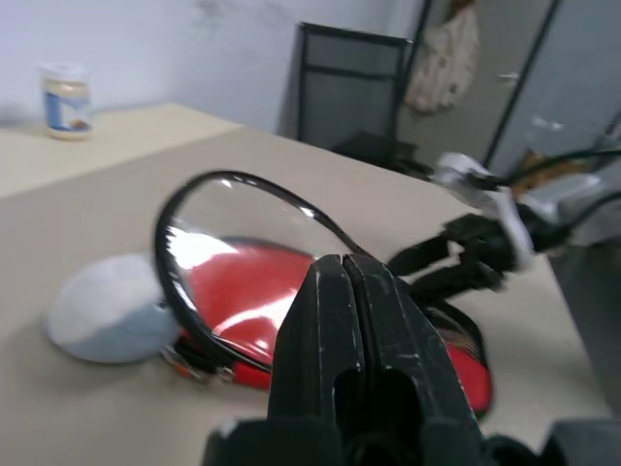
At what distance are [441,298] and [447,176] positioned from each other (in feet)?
0.327

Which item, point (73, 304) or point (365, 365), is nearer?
point (365, 365)

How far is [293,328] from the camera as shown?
70 mm

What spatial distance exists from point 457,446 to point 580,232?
0.318m

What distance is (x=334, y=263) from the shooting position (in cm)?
8.5

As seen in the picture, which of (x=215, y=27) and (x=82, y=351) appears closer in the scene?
(x=82, y=351)

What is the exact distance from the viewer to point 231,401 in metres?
0.241

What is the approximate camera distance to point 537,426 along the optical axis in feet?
0.885

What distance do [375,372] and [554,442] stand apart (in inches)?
0.99

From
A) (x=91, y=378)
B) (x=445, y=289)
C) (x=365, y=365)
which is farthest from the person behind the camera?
(x=445, y=289)

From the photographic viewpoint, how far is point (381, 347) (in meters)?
0.063

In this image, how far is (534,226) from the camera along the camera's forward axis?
0.991 feet

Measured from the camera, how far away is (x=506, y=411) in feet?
0.908

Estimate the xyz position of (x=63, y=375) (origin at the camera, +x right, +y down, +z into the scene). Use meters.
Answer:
(-0.153, 0.085, 0.232)

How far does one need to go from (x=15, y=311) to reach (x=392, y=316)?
301 mm

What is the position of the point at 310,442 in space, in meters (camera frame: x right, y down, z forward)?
(0.000, 0.026, 0.048)

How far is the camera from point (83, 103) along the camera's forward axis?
1.848 ft

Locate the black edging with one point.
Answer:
(179,199)
